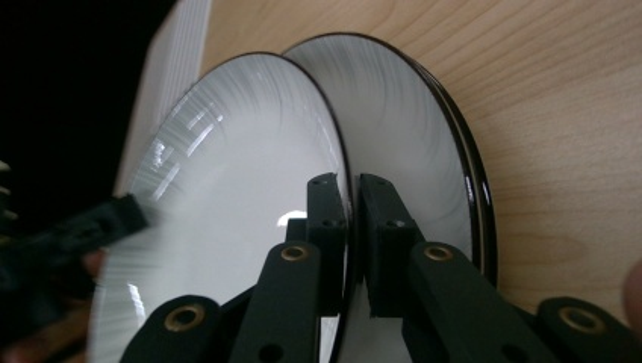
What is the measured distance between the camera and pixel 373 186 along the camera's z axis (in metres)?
0.091

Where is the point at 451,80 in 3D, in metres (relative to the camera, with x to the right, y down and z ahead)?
(0.053, -0.041, 0.133)

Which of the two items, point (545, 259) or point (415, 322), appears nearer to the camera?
point (415, 322)

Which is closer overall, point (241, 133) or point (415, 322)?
point (415, 322)

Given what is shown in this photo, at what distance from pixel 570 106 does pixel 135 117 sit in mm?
706

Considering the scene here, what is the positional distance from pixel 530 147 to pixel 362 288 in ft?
0.235

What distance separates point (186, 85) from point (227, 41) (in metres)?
0.109

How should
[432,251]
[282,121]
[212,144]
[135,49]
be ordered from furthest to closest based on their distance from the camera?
[135,49] > [212,144] > [282,121] > [432,251]

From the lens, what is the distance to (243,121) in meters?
0.179

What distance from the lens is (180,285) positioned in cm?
19.2

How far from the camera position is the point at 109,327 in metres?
0.186

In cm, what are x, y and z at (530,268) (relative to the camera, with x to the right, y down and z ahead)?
(6.3, 2.6, 9.8)

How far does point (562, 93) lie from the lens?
102 millimetres

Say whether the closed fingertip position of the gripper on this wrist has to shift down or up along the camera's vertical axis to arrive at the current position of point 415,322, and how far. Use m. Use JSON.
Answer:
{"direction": "down", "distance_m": 0.023}

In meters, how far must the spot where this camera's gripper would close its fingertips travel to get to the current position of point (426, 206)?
0.027

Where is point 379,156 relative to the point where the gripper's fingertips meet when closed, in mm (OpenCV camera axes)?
(12, -15, 5)

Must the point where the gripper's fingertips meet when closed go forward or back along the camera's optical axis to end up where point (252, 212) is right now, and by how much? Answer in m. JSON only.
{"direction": "forward", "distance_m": 0.056}

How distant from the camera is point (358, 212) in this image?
0.298ft

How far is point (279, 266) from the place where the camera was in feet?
0.206

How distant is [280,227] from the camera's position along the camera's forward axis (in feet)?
0.502

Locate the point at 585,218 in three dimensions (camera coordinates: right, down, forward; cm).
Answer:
(7.4, 1.0, 9.1)

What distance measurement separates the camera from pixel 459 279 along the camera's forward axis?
0.195 ft

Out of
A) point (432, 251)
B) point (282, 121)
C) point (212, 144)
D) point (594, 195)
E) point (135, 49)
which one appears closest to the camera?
point (432, 251)

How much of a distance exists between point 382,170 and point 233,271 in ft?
0.329

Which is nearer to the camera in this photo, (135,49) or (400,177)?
(400,177)

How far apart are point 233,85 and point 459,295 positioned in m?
0.154

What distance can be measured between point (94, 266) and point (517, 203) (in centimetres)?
24.5
